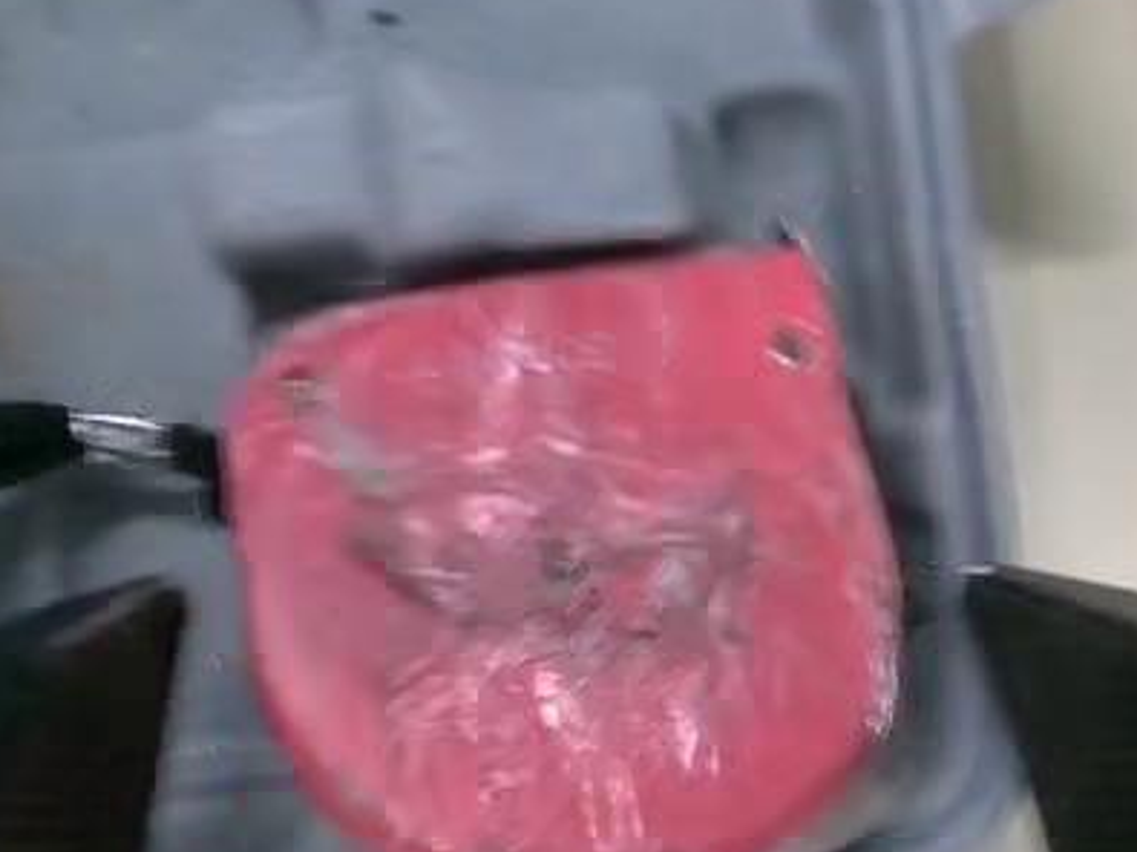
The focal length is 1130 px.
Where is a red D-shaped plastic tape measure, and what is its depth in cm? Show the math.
Location: (565, 542)
Edge pixels: (255, 657), (884, 531)
Size in pixels = √((884 − 255)² + (657 − 531)²) = 641 px
Actual size ≈ 5.5 cm
Depth = focal length × actual size / size in pixels = 1130 × 5.5 / 641 = 9.7 cm
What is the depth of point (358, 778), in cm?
9.2
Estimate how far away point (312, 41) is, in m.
0.119
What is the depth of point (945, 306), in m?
0.112
